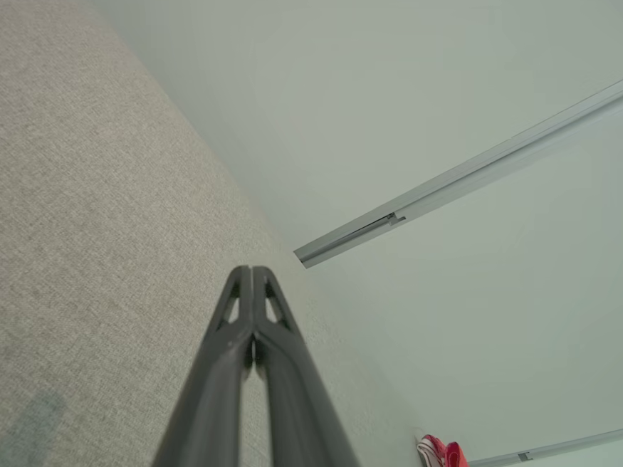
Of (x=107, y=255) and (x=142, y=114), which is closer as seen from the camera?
(x=107, y=255)

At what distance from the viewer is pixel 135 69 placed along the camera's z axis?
0.349 metres

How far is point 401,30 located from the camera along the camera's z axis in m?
0.614

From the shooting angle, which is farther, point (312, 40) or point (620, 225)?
point (620, 225)

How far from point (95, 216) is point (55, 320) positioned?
2.83 inches

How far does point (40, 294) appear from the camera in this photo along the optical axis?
0.145 m

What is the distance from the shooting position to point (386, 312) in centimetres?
93.6

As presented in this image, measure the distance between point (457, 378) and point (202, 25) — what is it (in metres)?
1.089

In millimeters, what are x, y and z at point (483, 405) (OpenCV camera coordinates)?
(521, 524, 1102)

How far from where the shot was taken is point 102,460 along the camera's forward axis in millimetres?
137

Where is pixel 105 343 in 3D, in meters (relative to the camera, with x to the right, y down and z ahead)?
(-0.104, 0.056, 0.162)

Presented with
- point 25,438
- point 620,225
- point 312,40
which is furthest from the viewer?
point 620,225

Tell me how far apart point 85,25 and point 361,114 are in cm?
48.6

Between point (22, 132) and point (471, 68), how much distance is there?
2.227 feet

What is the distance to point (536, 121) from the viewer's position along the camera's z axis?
2.273 ft

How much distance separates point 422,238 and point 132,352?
0.743 metres

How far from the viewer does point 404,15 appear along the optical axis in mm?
603

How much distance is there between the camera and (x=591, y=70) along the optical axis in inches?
25.35

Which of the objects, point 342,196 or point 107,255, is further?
point 342,196

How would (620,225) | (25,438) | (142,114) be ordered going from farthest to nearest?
(620,225)
(142,114)
(25,438)

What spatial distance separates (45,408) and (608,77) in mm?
873

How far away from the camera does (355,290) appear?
90.4cm

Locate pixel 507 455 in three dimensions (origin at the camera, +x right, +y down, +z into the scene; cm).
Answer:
(66.4, 75.5, 121.5)
